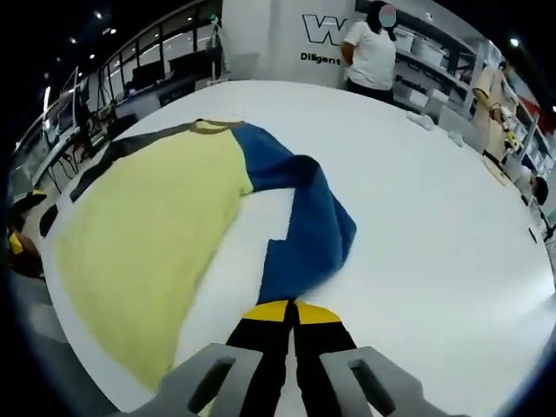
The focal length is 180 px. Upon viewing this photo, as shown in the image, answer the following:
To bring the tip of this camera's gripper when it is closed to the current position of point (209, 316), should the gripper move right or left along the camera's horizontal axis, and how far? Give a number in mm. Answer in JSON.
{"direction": "left", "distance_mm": 76}

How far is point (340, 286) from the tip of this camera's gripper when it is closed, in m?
0.04

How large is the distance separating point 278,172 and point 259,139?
0.11 meters

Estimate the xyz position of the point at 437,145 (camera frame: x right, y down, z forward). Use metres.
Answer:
(0.507, -0.246, 0.434)

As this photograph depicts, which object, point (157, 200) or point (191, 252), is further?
point (157, 200)

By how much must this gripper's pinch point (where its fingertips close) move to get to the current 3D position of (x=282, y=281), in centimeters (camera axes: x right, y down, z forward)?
(-1.5, -0.8, 0.3)

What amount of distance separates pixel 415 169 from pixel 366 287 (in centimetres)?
28.2

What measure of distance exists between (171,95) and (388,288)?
94.35 inches

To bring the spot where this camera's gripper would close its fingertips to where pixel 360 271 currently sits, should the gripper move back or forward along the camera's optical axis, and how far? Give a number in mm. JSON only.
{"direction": "forward", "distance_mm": 33}

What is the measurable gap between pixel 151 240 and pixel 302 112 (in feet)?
1.45

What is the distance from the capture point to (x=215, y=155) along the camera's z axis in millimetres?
266

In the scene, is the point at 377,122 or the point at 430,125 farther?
the point at 430,125

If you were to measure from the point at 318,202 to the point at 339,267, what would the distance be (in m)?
0.07

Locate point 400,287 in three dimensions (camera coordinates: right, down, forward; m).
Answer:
(0.111, 0.069, 0.148)

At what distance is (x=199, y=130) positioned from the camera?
328 millimetres

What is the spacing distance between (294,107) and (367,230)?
427 millimetres

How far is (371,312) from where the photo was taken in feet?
0.44

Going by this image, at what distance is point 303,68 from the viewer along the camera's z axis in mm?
1844

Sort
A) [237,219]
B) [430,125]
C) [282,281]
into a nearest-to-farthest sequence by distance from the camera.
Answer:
1. [282,281]
2. [237,219]
3. [430,125]

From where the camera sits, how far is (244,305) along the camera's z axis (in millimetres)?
136

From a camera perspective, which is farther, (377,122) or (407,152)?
(377,122)

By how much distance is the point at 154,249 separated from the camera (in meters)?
0.16

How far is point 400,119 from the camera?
0.54m

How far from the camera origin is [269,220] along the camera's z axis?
19.4cm

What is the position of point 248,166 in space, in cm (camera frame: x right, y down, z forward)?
(-5.5, -7.1, 24.3)

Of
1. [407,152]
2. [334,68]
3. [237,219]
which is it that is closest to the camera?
[237,219]

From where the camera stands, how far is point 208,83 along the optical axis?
169.6 centimetres
